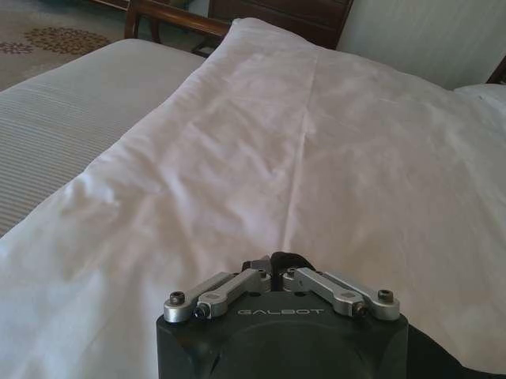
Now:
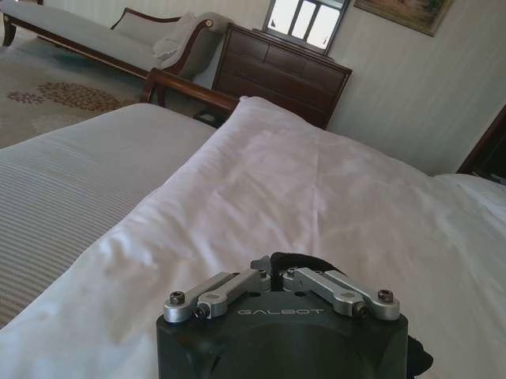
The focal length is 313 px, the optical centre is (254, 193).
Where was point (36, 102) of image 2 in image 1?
[25, 51]
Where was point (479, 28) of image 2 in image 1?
out of view
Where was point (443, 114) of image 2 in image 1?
[473, 16]
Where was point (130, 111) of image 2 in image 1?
[113, 49]
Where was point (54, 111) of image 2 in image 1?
[45, 60]
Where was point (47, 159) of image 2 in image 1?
[27, 108]
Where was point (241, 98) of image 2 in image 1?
[234, 21]
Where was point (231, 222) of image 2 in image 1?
[206, 153]
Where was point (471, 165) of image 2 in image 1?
[502, 73]
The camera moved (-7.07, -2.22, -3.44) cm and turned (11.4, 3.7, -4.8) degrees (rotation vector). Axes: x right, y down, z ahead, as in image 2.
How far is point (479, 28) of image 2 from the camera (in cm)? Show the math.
Match in image 1: out of view, so can't triangulate
Estimated depth: about 282.2 cm
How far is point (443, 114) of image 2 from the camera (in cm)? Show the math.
Match in image 1: (473, 16)
Lens distortion: small
Corrected for the turn = (473, 16) rotated by (-11.4, -3.7, 4.8) degrees = (439, 111)
Parallax in x = 439 - 443 = -4 px, too small to triangulate
Estimated depth: about 316.1 cm
